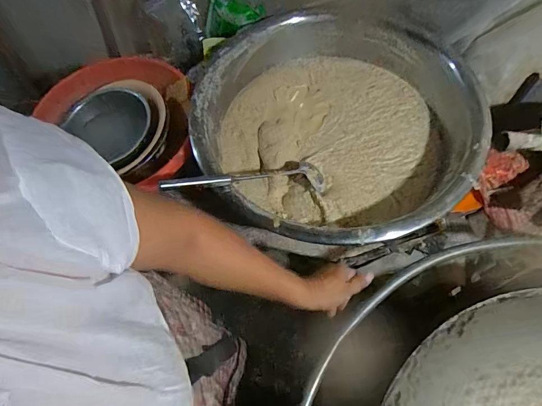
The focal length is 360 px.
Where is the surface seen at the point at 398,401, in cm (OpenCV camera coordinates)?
(17.1, 26.6, 47.7)

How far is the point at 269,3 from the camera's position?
97.8 cm

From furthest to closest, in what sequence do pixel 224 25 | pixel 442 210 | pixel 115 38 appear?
pixel 115 38, pixel 224 25, pixel 442 210

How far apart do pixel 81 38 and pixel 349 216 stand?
100.0 cm

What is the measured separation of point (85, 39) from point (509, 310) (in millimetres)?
1284

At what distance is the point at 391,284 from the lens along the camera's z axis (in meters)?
0.58

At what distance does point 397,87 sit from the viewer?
887mm

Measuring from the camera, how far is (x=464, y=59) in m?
0.81

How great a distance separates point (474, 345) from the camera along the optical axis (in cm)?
50.1

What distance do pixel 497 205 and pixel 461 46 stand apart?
0.36m

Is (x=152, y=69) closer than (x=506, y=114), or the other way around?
(x=152, y=69)

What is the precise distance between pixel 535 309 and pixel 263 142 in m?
0.59

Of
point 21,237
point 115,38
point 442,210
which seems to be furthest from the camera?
point 115,38

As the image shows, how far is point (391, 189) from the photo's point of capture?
0.76 m

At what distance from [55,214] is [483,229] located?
0.83 meters

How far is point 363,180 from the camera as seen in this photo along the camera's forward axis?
771 mm

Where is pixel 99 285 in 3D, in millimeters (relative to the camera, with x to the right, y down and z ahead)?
(-117, 56, 243)

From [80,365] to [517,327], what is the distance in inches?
21.88

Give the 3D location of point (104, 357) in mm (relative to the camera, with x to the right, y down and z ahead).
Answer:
(-113, 105, 242)

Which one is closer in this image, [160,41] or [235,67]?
[235,67]

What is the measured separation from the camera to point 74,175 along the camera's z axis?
23.2 centimetres

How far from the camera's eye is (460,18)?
0.77 metres

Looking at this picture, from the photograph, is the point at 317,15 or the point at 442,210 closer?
the point at 442,210
